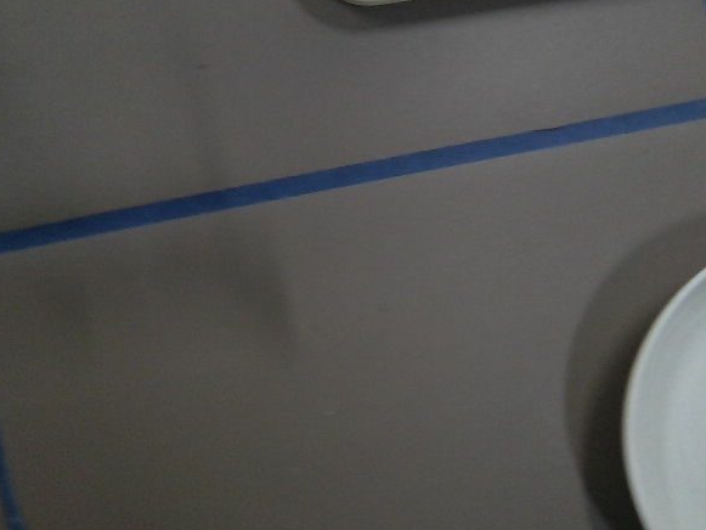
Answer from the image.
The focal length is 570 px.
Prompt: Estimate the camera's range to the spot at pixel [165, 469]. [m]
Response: Estimated at 0.285 meters.

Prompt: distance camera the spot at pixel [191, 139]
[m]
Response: Around 0.284 meters.

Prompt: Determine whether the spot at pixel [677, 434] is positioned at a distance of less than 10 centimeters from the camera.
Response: no

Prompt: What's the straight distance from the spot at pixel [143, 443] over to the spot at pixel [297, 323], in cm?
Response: Close to 9.8 centimeters.

